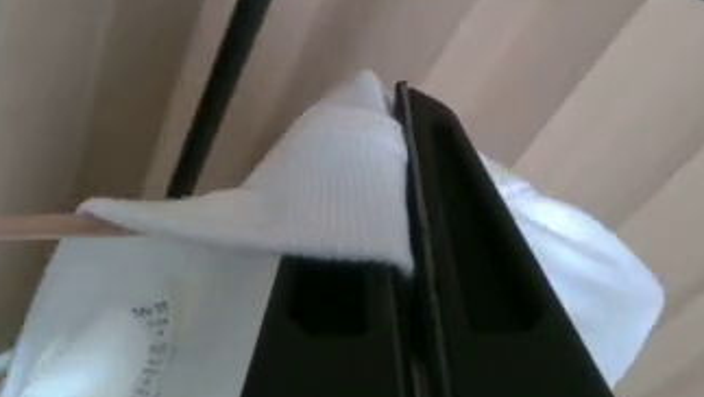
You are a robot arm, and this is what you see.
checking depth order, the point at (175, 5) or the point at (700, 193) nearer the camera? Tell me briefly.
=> The point at (175, 5).
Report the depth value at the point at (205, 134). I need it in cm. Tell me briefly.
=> I'd say 47.6 centimetres.
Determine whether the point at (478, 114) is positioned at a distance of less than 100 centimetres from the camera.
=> Yes.
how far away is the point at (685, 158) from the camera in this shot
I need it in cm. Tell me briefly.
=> The depth is 82.4 centimetres.
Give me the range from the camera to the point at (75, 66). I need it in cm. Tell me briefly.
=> I'd say 81.8 centimetres.
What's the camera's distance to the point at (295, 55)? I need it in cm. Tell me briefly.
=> I'd estimate 82.4 centimetres.
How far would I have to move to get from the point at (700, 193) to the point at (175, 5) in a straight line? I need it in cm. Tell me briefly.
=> Around 65.3 centimetres.
